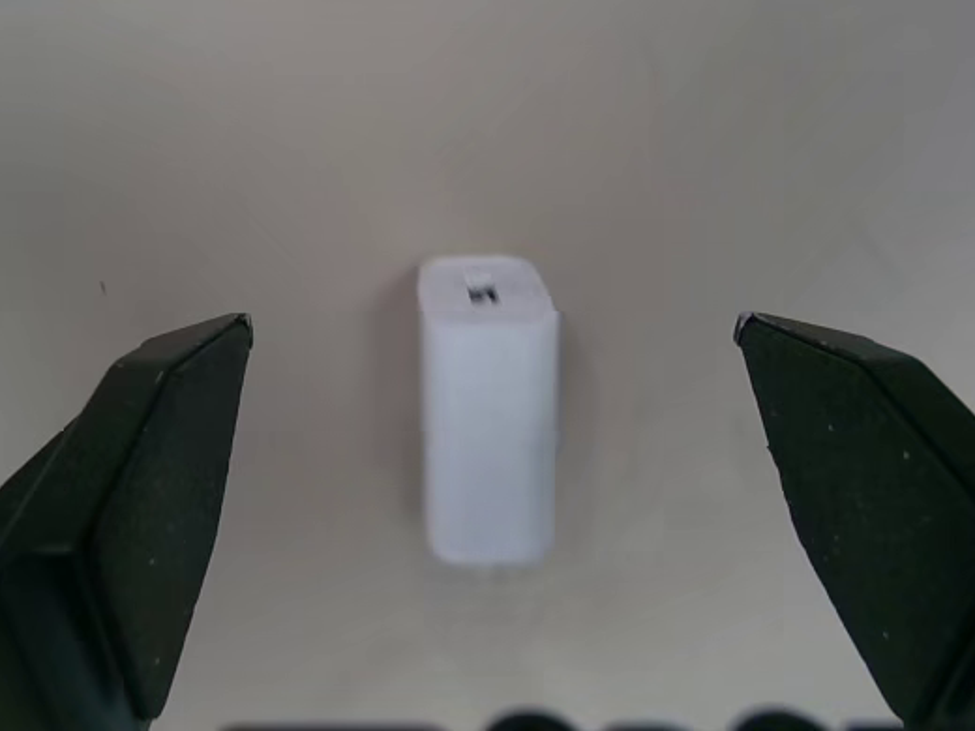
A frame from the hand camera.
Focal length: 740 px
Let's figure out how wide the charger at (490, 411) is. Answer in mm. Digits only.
23

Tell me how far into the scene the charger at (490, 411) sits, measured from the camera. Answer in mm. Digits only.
120

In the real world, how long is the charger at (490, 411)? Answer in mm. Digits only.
55

